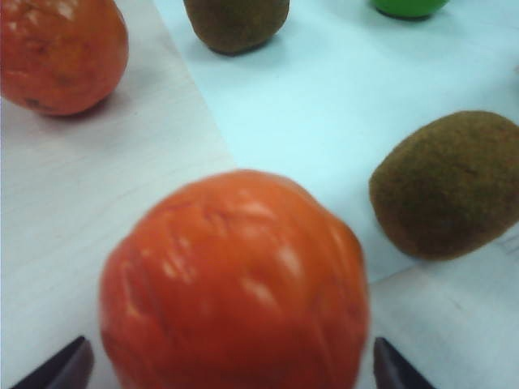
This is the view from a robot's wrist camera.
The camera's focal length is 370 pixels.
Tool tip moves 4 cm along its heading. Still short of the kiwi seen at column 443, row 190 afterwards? yes
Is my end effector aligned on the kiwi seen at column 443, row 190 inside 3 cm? no
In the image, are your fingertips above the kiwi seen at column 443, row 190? no
